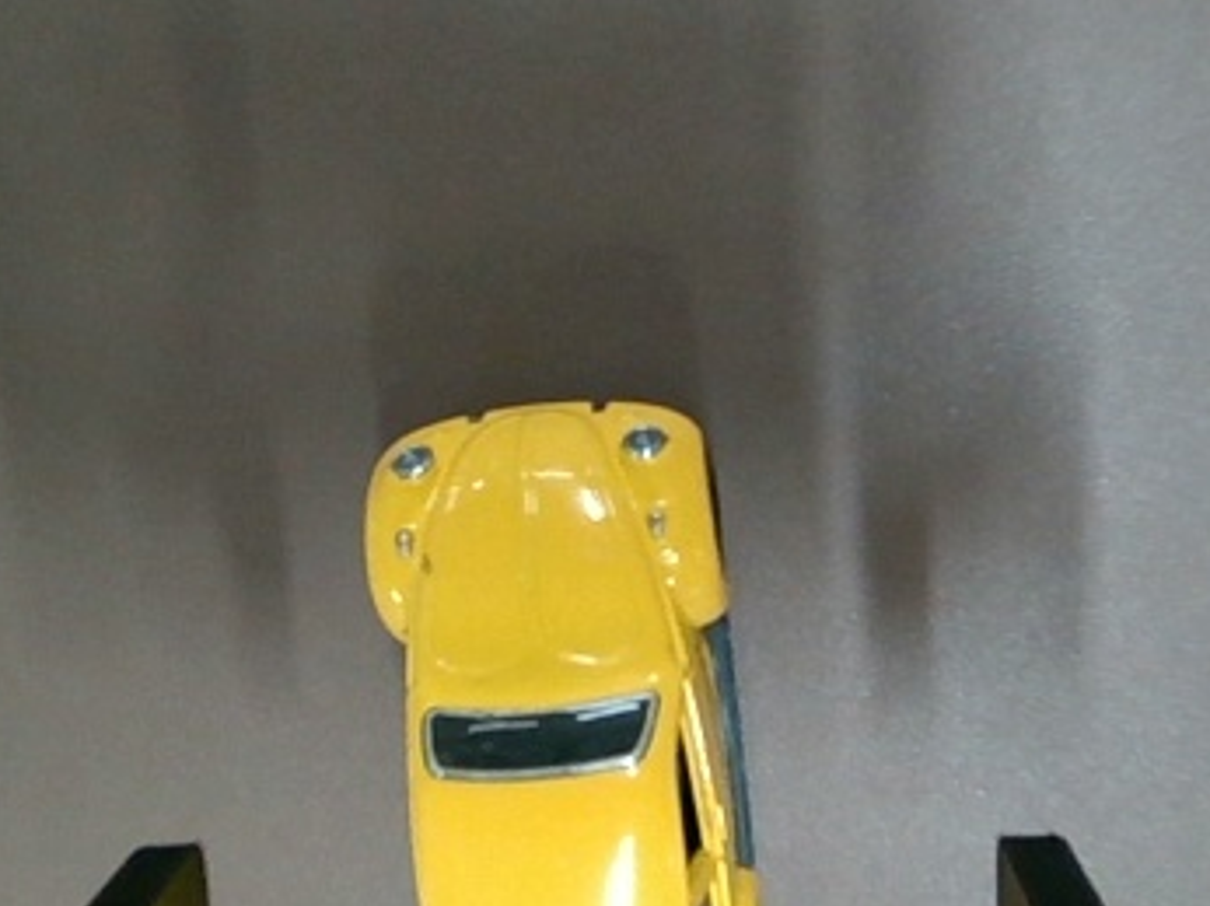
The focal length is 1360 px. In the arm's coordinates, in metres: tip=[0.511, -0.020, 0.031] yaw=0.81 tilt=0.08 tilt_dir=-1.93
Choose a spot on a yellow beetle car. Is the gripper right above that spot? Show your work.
Yellow beetle car: at (536, 536)
Where the gripper would land: (608, 858)
Offset right in the image ≈ -0.009 m
Offset up in the image ≈ 0.038 m
Image right, in the arm's axes = (cos(yaw), sin(yaw)) = (cos(0.81), sin(0.81)) = (0.689, 0.724)
Image up, in the arm's axes = (-sin(yaw), cos(yaw)) = (-0.724, 0.689)
Move = offset right × image right + offset up × image up = -0.009 × (0.689, 0.724) + 0.038 × (-0.724, 0.689) = (-0.034, 0.020) m
Target = tip + move = (0.511, -0.020) + (-0.034, 0.020) = (0.477, 0.000) m
Distance to move = √((-0.034)² + 0.020²) = 0.039 m
Lined up (within 0.02 m)? 0.039 ≥ 0.02, so no
